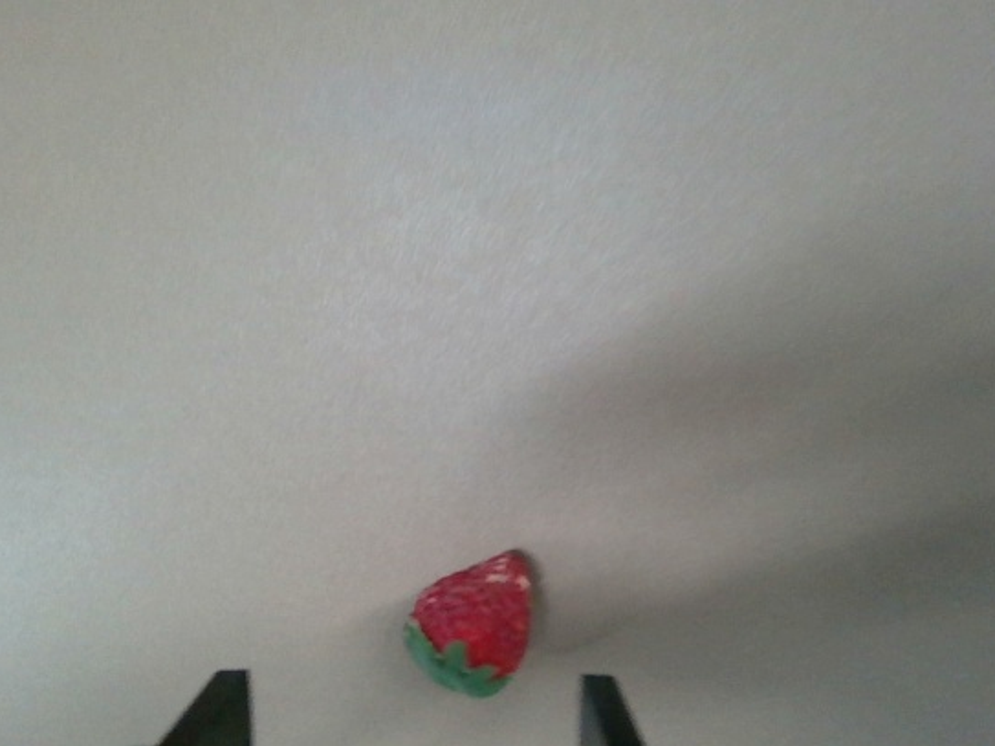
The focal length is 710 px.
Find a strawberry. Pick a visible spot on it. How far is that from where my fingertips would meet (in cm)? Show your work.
Where the fingertips would meet: pixel (419, 701), depth ≈ 16.4 cm
Strawberry: pixel (475, 625), depth ≈ 18.2 cm
Ahead = object depth - fingertip depth = 18.2 - 16.4 = 1.8 cm
Right of the fingertips ≈ 1.3 cm
Down from the fingertips ≈ -1.3 cm
Distance = √(ahead² + right² + down²) = √(1.8² + 1.3² + (-1.3)²) = 2.6 cm
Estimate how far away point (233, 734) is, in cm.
14.3
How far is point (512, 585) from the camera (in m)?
0.191
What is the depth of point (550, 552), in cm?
19.3
